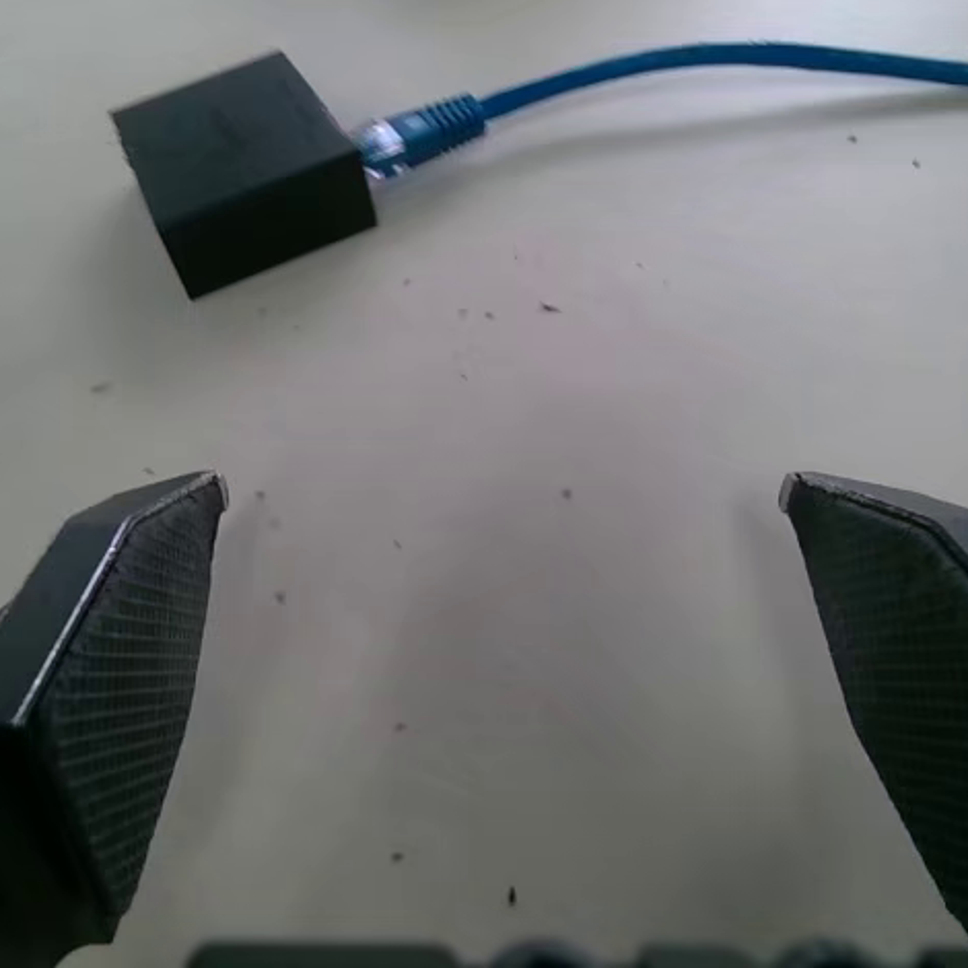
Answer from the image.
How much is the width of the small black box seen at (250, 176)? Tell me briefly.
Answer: For the small black box seen at (250, 176), the width is 3.9 centimeters.
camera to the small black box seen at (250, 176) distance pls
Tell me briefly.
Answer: Looking through the camera, the small black box seen at (250, 176) is about 15.1 centimeters away.
